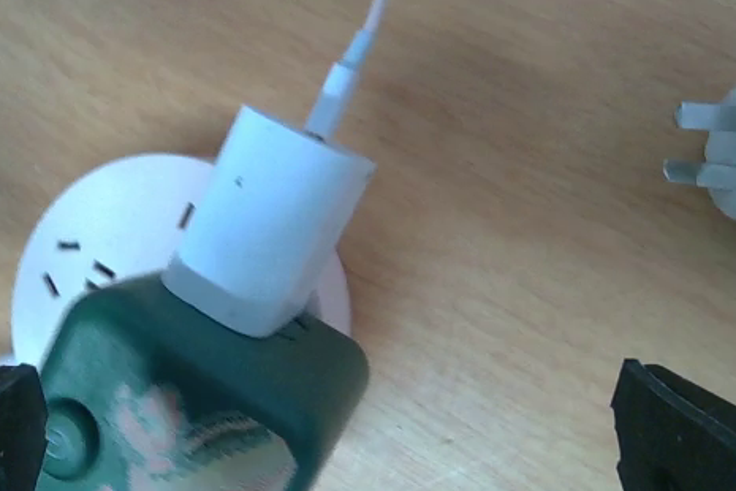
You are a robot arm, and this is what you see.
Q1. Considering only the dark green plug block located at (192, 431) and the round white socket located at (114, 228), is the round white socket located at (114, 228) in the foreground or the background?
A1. the background

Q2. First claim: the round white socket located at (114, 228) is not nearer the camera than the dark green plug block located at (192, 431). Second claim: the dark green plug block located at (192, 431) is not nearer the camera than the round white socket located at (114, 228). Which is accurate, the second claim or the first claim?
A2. the first claim

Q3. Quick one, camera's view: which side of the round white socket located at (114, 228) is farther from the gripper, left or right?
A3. left

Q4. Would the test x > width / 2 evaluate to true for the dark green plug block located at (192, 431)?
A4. no

